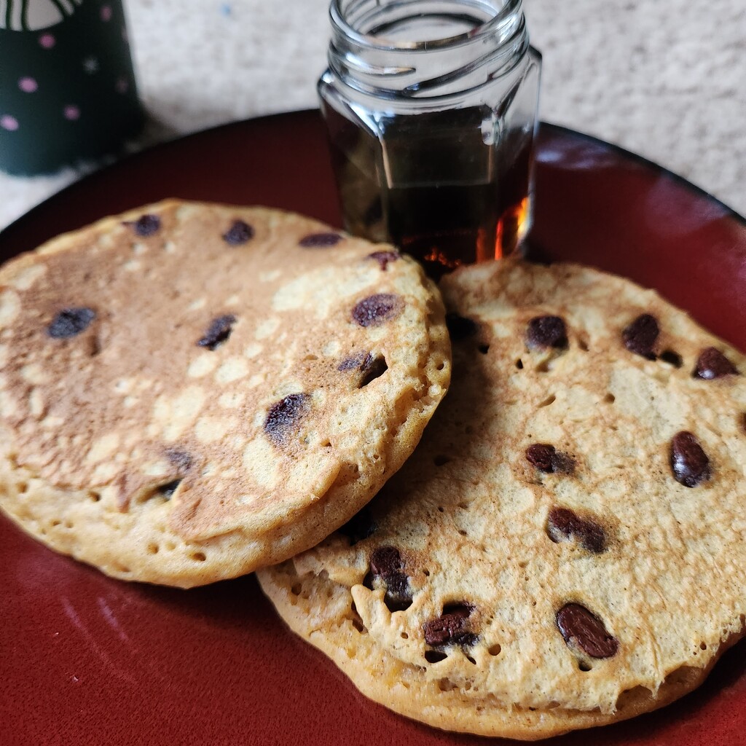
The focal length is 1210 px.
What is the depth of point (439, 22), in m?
0.27
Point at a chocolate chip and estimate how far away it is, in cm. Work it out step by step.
Pixel: (586, 631)
Edges: (559, 610), (614, 654)
Apparent size = sqrt((614 - 559)^2 + (654 - 610)^2) = 70 px
Real size: about 1.2 cm
Distance = focal length * real size / apparent size = 1210 * 1.2 / 70 = 20.7 cm
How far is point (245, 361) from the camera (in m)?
0.24
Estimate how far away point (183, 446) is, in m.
0.23
